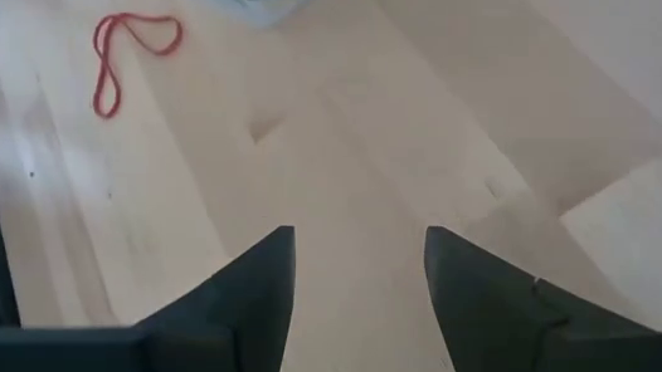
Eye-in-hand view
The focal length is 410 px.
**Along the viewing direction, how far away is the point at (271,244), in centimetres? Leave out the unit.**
8.9

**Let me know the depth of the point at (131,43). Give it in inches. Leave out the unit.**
11.1

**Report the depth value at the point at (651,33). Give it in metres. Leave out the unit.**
0.151

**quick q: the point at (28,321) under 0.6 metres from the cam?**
Yes.

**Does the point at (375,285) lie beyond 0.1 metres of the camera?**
Yes.

